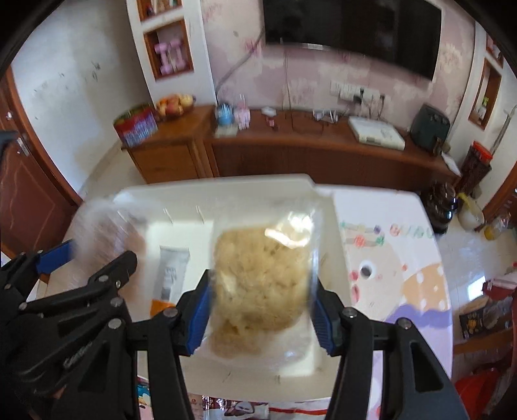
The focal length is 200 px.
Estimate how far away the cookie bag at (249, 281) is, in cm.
10.4
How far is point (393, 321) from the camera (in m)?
0.203
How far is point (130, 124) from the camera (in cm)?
74.5
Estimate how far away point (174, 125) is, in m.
0.916
